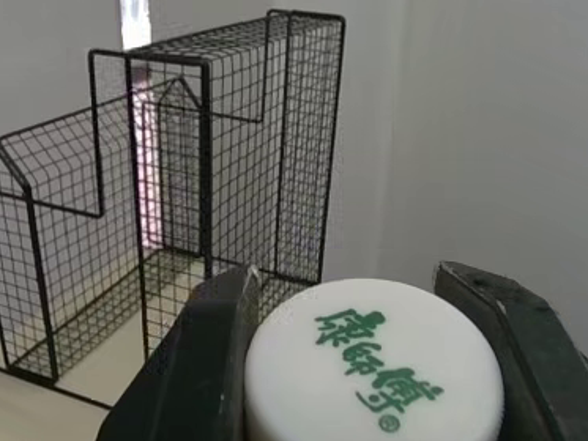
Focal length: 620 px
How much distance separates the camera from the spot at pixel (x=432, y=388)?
7.1 cm
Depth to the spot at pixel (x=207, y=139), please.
37.1 cm
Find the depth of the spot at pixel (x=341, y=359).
7.5 cm
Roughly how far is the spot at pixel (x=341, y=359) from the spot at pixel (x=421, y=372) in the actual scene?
1.0 cm
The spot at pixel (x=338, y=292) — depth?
8.5 cm
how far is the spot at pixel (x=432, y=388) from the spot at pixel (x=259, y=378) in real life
2.0 cm
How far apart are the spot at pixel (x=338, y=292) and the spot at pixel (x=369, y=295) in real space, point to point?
0.4 cm
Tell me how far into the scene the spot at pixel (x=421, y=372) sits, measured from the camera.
7.3 cm
